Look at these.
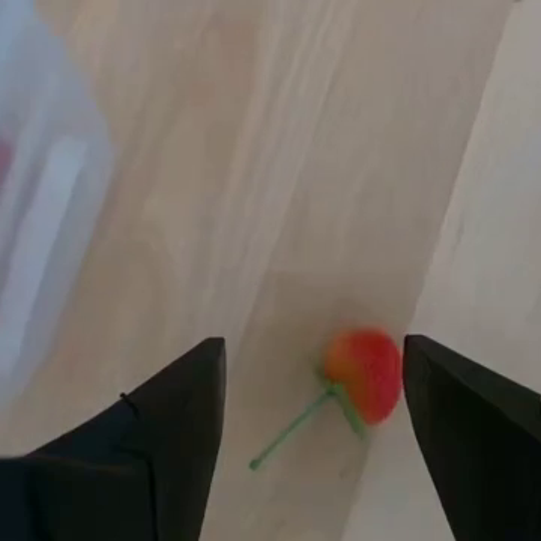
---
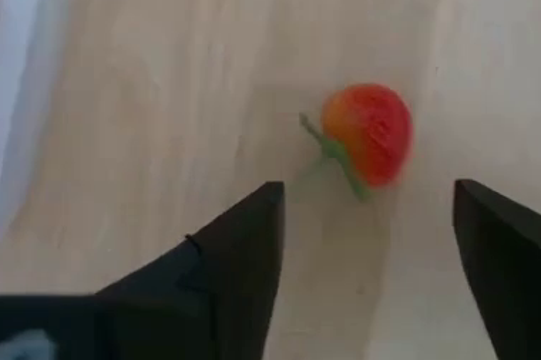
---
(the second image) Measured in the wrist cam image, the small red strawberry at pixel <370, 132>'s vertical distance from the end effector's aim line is 0.8 cm up.
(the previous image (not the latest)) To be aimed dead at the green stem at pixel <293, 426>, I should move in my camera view down.
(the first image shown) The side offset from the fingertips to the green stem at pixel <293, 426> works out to 0.2 cm left.
